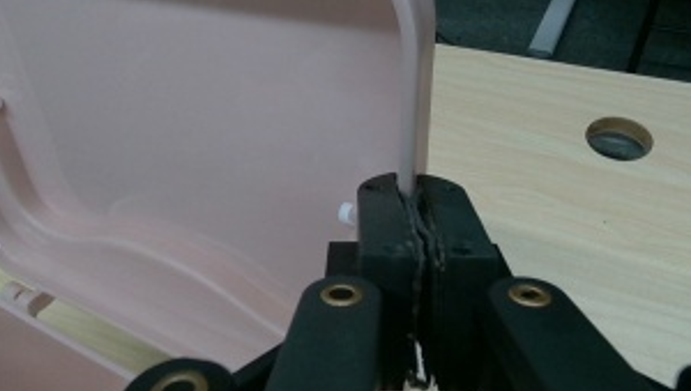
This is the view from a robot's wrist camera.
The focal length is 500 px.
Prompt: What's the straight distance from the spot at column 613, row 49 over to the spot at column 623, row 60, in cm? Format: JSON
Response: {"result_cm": 5.3}

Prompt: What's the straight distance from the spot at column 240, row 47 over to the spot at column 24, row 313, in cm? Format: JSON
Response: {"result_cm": 16.4}

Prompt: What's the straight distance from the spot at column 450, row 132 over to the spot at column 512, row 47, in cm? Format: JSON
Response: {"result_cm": 116.8}

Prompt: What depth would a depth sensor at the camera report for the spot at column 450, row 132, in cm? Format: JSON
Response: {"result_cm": 42.4}

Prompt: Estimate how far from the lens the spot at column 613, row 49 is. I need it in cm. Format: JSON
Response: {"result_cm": 137.0}

